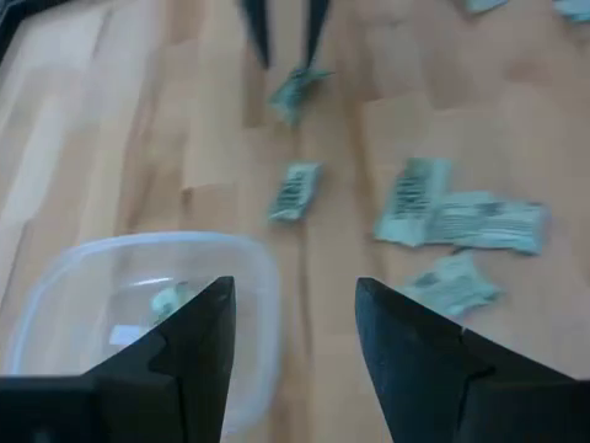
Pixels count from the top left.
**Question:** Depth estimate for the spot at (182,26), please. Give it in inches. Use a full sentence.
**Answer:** The spot at (182,26) lies at roughly 14.7 in from the camera.

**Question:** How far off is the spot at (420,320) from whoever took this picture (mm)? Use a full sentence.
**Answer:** The spot at (420,320) has a depth from the camera of 81 mm.

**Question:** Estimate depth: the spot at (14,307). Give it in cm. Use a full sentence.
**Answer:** The spot at (14,307) appears at a camera distance of 26.6 cm.

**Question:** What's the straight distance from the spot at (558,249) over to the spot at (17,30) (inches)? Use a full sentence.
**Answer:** As the crow flies, the spot at (558,249) to the spot at (17,30) is 23.2 in.

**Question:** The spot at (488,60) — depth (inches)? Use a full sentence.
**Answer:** Looking through the camera, the spot at (488,60) is about 10.4 in away.

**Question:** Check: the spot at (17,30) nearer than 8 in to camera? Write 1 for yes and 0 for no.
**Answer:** 0

